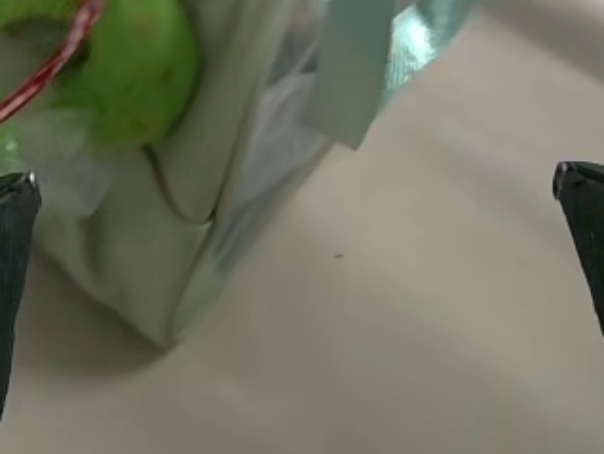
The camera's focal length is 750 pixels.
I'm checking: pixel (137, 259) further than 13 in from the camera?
nope
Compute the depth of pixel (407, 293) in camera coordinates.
about 29.1 cm
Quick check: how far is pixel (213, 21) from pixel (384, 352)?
about 14.6 cm
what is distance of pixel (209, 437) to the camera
about 22.8 cm
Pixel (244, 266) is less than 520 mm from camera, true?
yep
